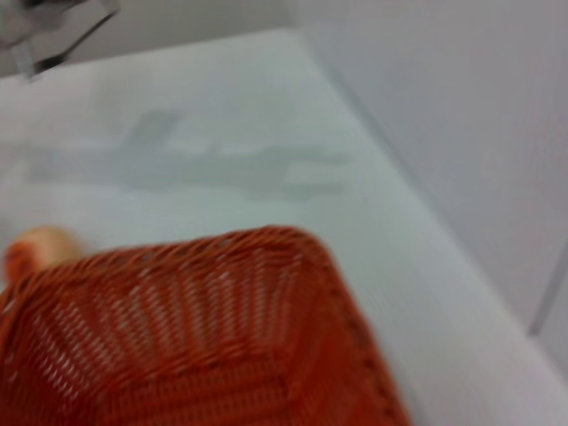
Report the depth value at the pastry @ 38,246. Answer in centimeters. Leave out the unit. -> 40.1
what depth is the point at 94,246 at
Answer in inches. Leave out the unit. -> 18.9
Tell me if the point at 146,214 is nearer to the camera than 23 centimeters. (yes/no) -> no
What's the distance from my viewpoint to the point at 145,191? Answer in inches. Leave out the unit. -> 21.1
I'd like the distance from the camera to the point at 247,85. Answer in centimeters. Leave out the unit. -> 68.5
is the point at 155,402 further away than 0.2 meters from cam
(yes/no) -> yes
